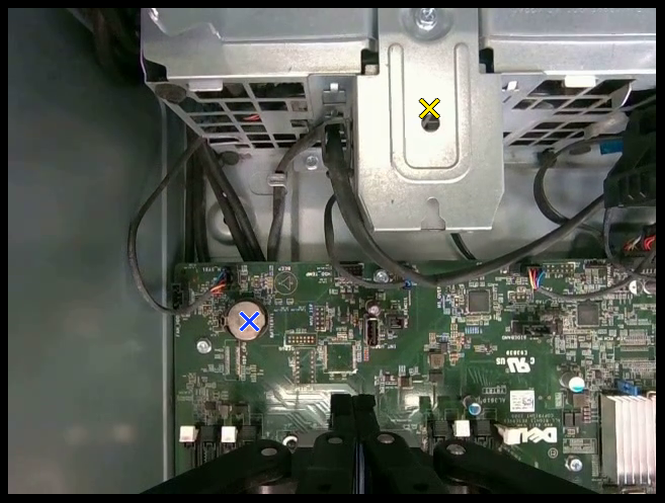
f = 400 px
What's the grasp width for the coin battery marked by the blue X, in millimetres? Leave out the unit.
22
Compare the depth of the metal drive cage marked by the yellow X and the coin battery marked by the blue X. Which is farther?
coin battery
